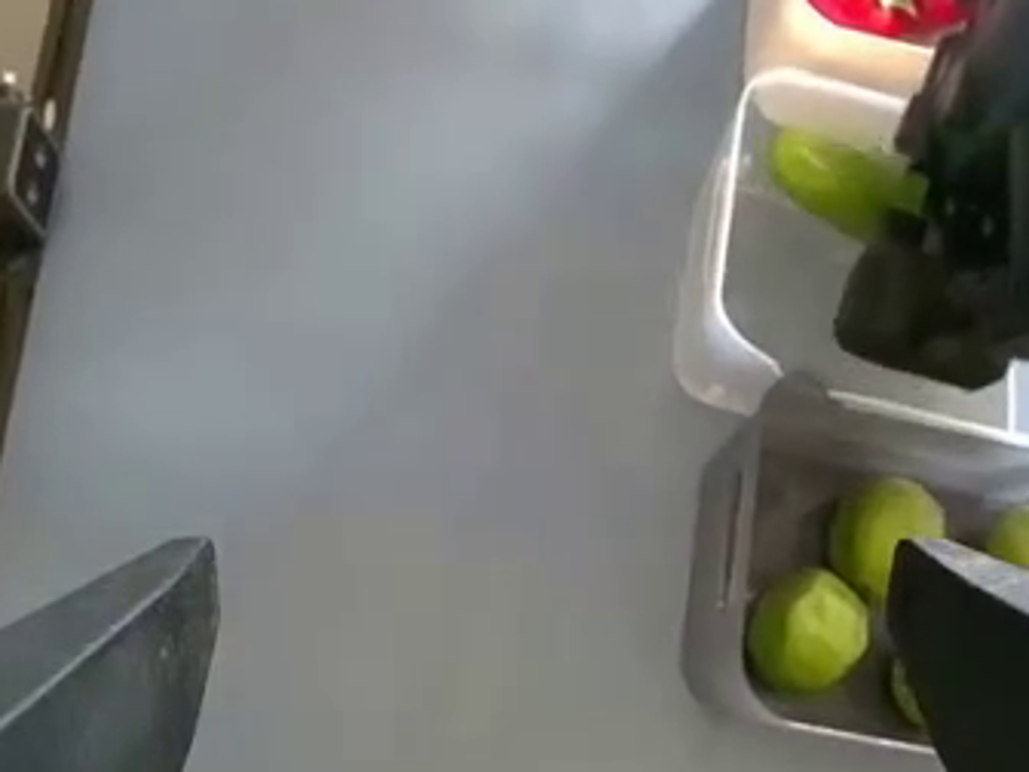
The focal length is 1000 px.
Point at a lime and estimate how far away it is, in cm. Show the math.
Location: (813, 623)
Opposite edges: (761, 678), (849, 589)
Apparent size = √((849 − 761)² + (678 − 589)²) = 125 px
Real size ≈ 5.3 cm
Depth = focal length × real size ÷ apparent size = 1000 × 5.3 ÷ 125 = 42.4 cm
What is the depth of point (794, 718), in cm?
43.2
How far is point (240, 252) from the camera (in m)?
0.466
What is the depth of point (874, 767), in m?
0.436
